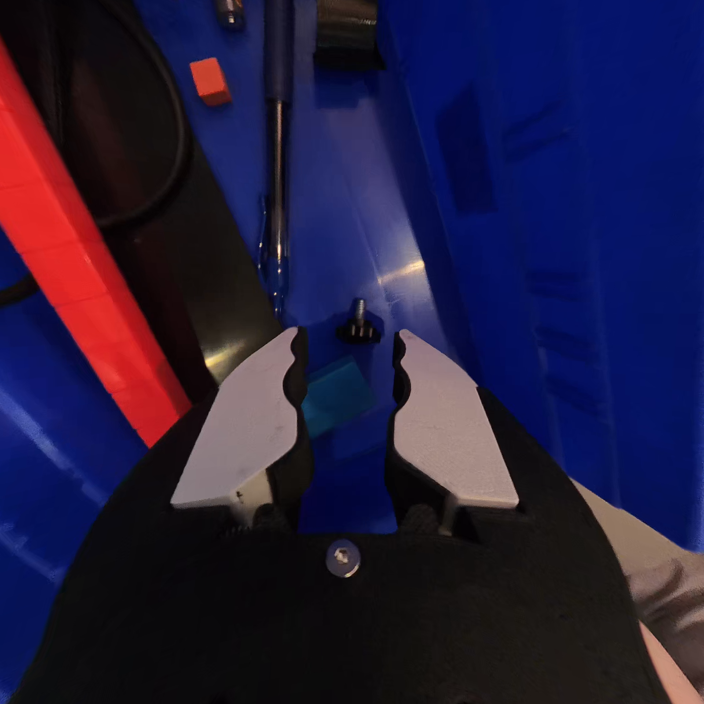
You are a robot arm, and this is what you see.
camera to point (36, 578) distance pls I'd estimate 0.098 m.
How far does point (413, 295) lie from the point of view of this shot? Somewhere near 0.160 m.
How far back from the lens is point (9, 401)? I'd estimate 0.107 m.
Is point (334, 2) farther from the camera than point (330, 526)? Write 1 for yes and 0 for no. 0
